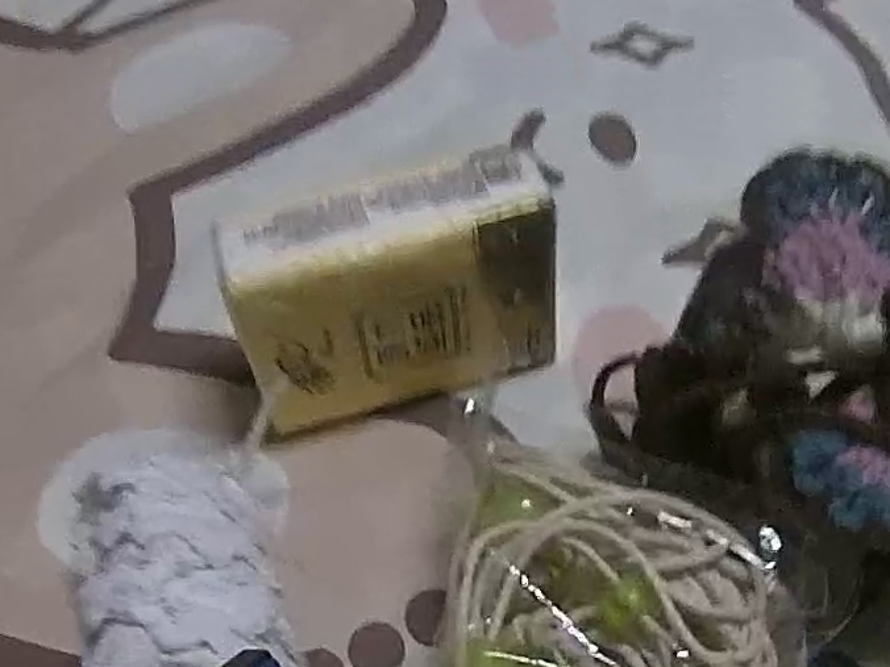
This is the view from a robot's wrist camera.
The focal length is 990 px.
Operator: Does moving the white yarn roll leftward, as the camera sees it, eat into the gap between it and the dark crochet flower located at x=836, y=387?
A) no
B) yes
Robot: A) no
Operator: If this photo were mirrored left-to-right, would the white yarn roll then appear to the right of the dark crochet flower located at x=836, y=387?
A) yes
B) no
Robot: A) yes
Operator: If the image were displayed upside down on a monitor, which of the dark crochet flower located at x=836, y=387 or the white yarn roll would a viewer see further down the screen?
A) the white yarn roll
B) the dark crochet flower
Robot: B) the dark crochet flower
